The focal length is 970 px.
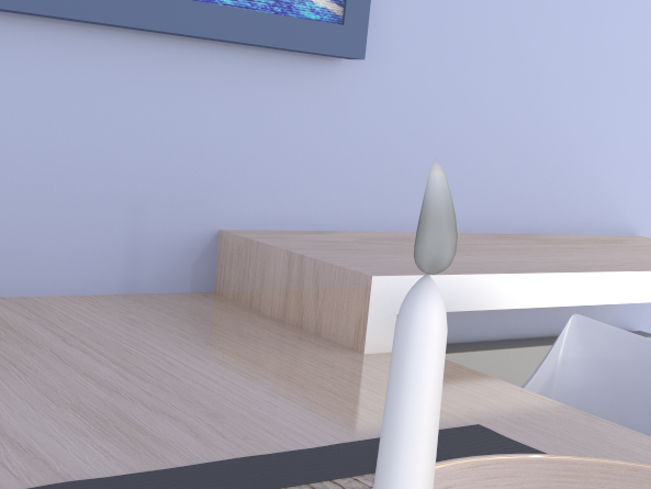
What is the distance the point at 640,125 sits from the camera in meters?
2.58

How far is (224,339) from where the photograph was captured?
1514 mm

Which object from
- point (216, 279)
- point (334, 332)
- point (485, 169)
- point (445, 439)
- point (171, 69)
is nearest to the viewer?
point (445, 439)

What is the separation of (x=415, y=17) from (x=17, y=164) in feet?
3.01

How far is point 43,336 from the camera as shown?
1403 millimetres

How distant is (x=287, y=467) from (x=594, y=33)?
5.75 ft

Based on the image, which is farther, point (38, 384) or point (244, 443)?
point (38, 384)

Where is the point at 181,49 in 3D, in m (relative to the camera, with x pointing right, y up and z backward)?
(-0.26, 0.35, -1.75)

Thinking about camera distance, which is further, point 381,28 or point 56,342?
point 381,28

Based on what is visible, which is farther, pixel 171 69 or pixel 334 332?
pixel 171 69

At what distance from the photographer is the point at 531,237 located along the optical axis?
2.31 meters

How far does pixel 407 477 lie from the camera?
312mm

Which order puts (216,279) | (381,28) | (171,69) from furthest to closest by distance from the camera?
1. (381,28)
2. (216,279)
3. (171,69)

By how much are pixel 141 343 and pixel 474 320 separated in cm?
109

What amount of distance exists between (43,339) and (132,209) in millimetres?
411

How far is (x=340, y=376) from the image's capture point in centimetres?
138

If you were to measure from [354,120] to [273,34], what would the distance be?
1.02 ft

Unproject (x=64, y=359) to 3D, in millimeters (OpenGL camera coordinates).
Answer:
(-351, -155, -1297)

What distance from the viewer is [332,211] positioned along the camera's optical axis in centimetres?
202

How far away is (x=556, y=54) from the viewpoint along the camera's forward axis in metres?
2.35

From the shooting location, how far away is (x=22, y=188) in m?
1.62

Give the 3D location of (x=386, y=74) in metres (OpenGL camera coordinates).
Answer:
(0.13, 0.36, -2.05)

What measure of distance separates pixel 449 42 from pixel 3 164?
1.03 meters
